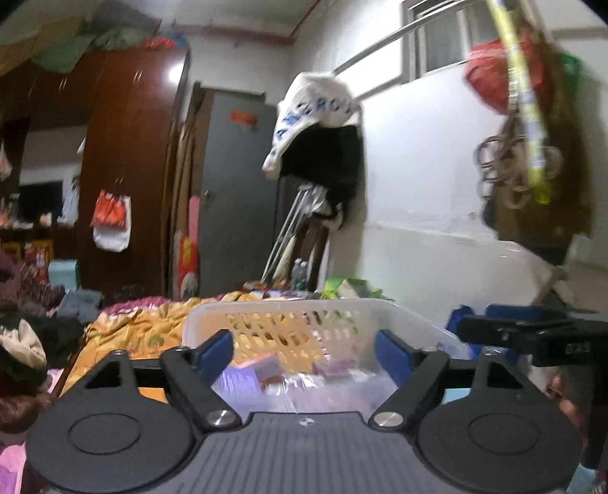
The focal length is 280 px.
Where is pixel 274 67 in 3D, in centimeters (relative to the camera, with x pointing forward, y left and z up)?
(254.3, 32.0, 224.2)

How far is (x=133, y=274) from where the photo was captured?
2.089 meters

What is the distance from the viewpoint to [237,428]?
0.061m

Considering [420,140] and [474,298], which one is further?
[420,140]

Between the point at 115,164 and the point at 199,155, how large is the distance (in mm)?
838

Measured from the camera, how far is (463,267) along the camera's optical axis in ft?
2.726

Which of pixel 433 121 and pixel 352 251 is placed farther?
pixel 352 251

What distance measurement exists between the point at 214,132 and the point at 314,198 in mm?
1449

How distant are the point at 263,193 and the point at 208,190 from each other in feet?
1.777

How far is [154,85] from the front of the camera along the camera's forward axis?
5.749ft

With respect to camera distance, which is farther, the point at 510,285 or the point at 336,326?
the point at 510,285

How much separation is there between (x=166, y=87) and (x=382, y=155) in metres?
1.900

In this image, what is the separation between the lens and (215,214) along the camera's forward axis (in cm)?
256.4

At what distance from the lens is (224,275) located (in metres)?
2.711

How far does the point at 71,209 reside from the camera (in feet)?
6.344

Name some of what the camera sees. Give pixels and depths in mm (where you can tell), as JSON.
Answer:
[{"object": "purple box", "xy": [239, 380]}, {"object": "white lattice basket", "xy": [288, 308], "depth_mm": 367}, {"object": "yellow patterned blanket", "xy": [144, 326], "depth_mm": 975}]

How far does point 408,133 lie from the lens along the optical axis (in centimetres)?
106.2

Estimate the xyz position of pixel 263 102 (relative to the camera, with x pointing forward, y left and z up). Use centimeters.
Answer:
(255.7, 42.3, 174.6)
